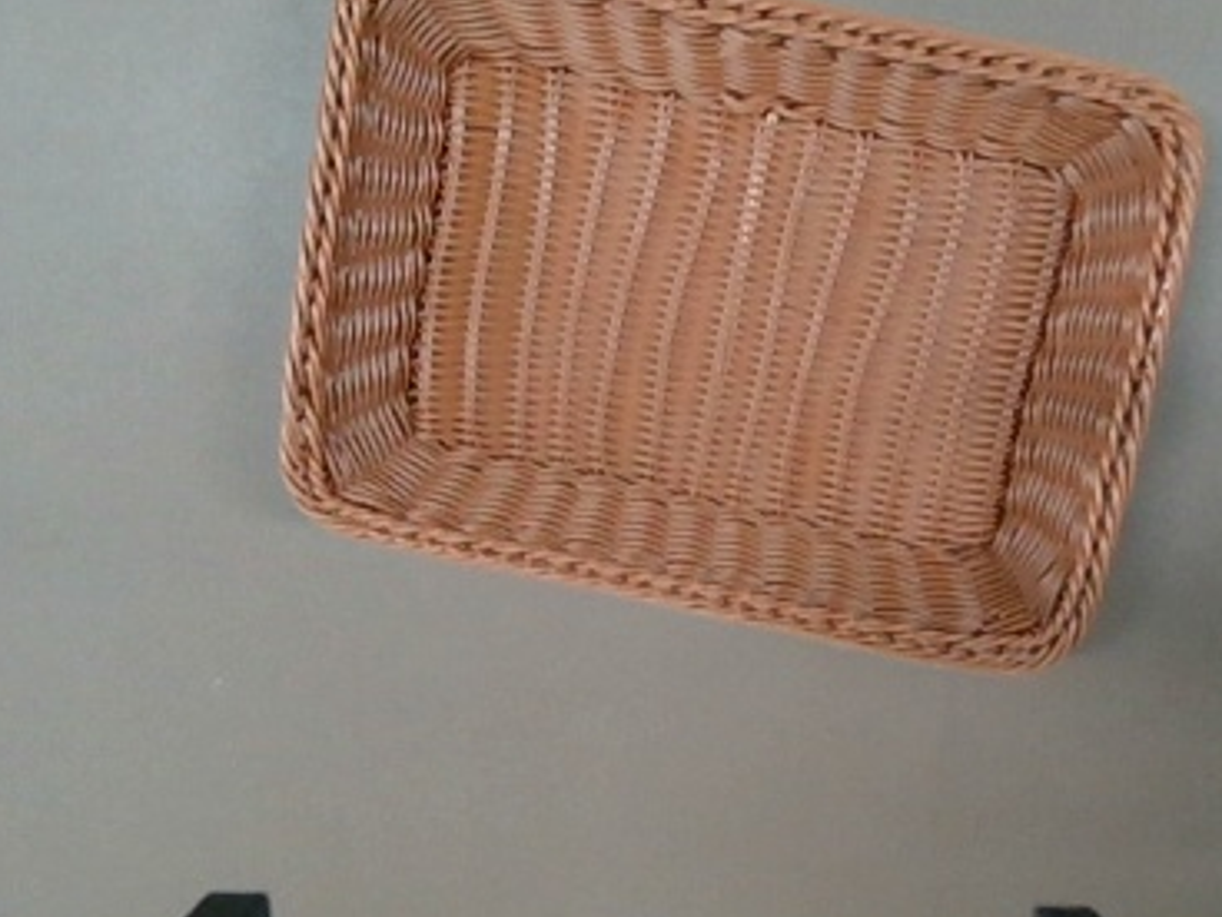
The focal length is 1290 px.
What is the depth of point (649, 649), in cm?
60.6
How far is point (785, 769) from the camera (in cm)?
61.4
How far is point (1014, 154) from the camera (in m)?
0.550
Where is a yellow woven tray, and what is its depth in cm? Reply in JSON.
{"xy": [728, 300], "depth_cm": 57.1}
